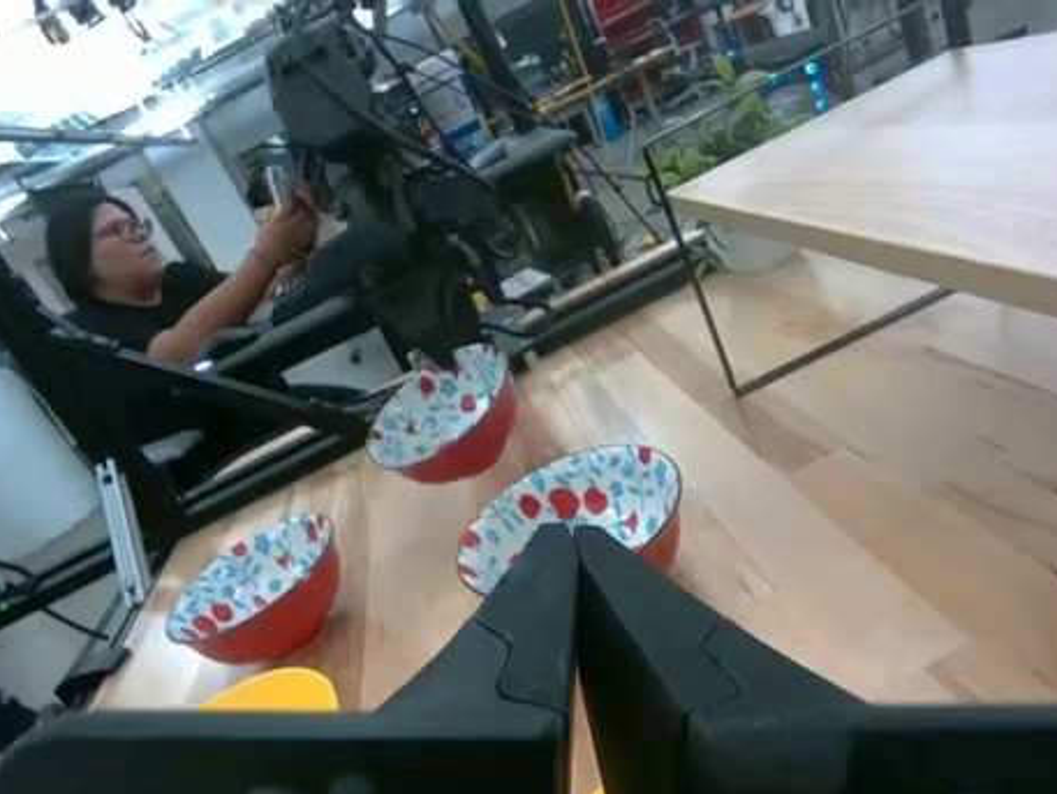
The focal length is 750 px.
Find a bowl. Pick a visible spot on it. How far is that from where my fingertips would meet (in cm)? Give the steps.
Where the fingertips would meet: at (570, 549), depth ≈ 10.9 cm
Bowl: at (267, 568), depth ≈ 52.9 cm
Ahead = object depth - fingertip depth = 52.9 - 10.9 = 42.0 cm
Right of the fingertips ≈ -17.3 cm
Down from the fingertips ≈ 8.5 cm
Distance = √(ahead² + right² + down²) = √(42.0² + (-17.3)² + 8.5²) = 46.2 cm
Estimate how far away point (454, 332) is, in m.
0.565
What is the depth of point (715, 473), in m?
0.450
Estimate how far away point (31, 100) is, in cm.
399.3
